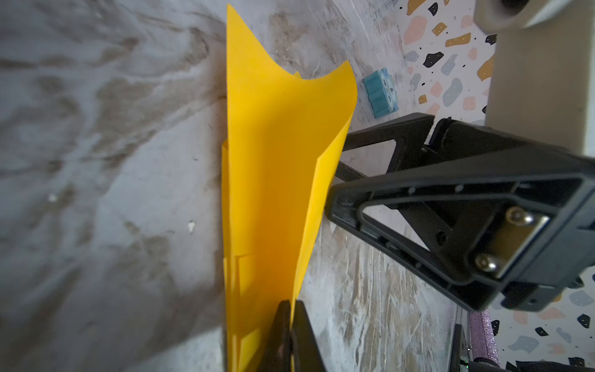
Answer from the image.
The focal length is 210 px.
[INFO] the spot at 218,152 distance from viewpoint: 9.3 cm
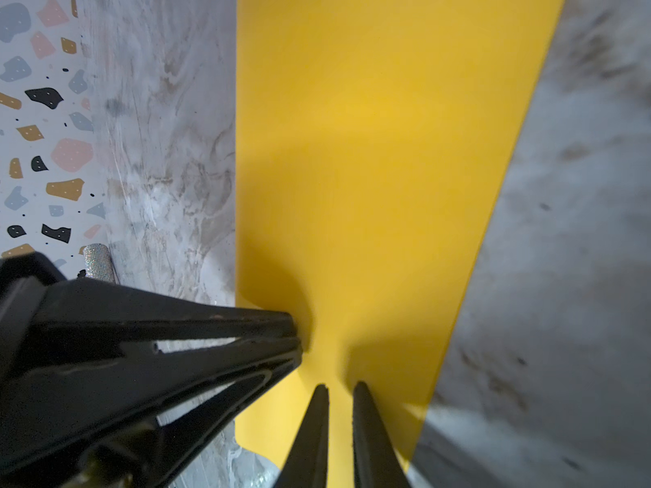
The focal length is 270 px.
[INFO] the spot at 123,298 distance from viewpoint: 10.0 cm
